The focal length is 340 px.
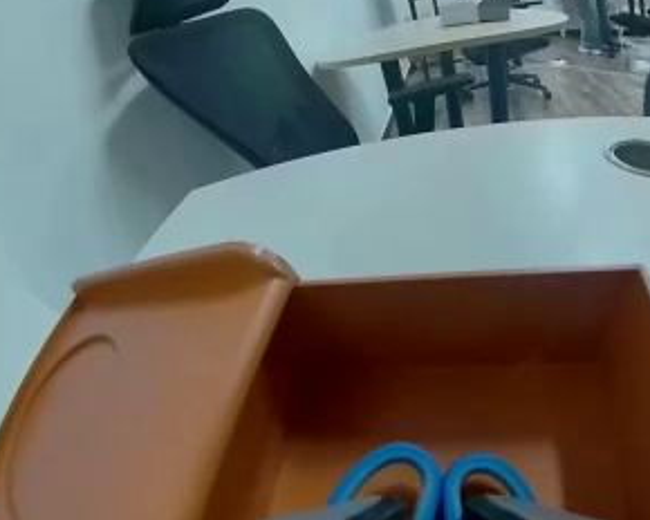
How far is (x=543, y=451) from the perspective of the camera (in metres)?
0.09

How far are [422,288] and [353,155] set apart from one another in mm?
279

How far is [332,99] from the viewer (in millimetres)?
1480

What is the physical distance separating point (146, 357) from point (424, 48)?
1.08 meters

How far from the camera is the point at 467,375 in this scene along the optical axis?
0.12 m

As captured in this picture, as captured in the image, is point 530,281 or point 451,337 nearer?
point 530,281

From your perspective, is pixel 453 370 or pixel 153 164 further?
pixel 153 164

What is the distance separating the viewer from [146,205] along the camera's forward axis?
0.67m

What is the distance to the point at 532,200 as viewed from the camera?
0.666 feet

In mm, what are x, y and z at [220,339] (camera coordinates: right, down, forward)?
(-34, 24, 108)

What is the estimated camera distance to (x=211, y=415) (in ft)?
0.29

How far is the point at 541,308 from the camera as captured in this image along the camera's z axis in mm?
96

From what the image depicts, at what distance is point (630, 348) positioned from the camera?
0.07m

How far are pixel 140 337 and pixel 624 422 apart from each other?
18.0 cm

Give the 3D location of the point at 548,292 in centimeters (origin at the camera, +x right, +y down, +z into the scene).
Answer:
(7.0, 0.8, 9.2)

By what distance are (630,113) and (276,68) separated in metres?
2.13

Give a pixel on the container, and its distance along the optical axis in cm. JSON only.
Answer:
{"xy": [456, 357], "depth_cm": 12.3}

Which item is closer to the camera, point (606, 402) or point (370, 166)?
point (606, 402)
